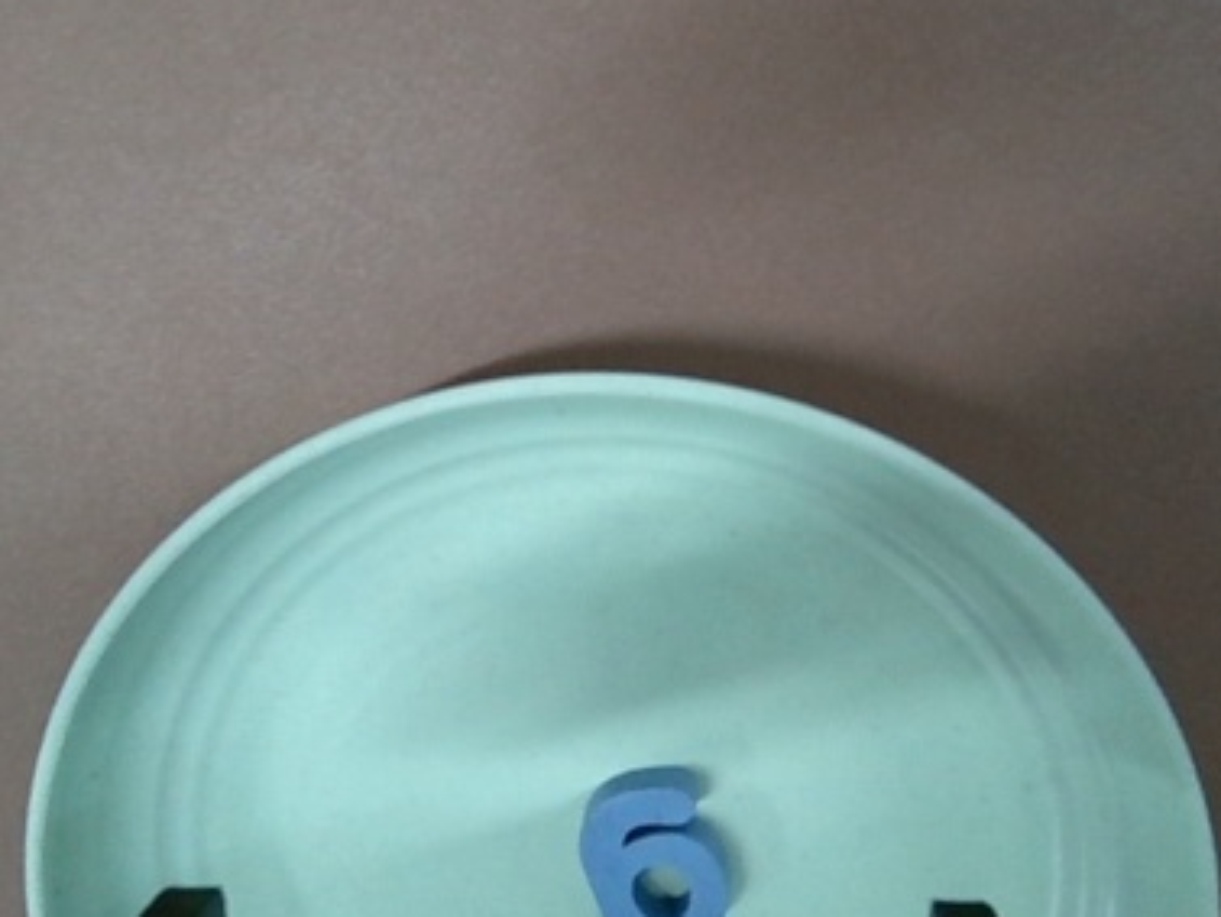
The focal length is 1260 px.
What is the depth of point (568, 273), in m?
0.20
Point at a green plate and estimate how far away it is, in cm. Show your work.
Location: (348, 708)
Edges: (30, 814), (1203, 814)
Apparent size = 1203 − 30 = 1173 px
Real size ≈ 18.9 cm
Distance from the camera = focal length × real size / apparent size = 1260 × 18.9 / 1173 = 20.3 cm
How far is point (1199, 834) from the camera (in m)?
0.20
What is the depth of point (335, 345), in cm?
21.1
